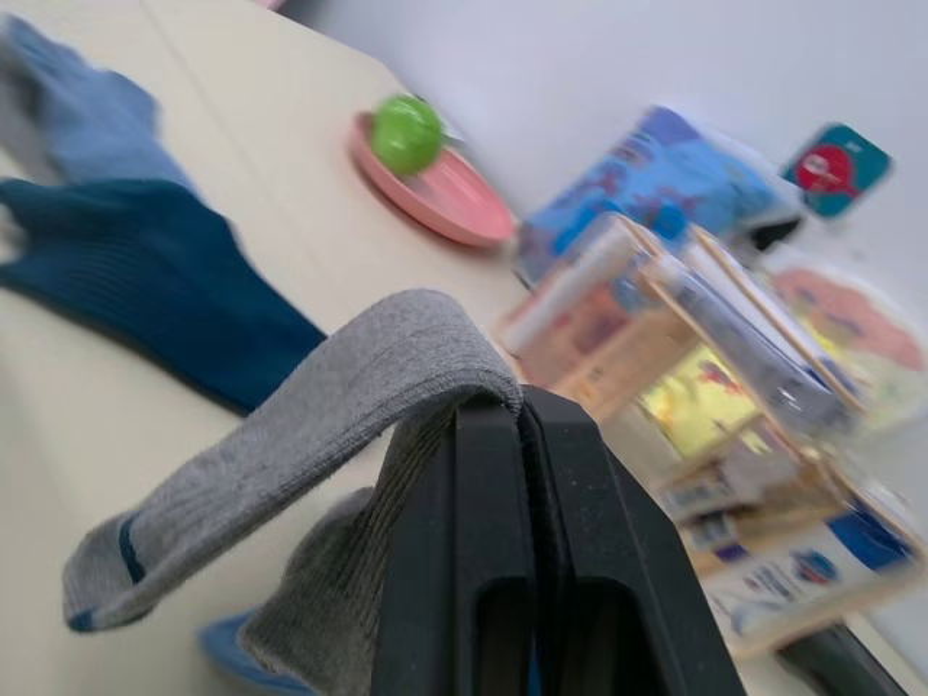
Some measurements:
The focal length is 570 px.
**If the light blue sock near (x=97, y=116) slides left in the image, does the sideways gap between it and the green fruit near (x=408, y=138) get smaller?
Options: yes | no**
no

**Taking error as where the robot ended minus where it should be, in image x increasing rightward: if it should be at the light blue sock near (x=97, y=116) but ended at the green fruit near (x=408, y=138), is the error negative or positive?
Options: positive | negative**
positive

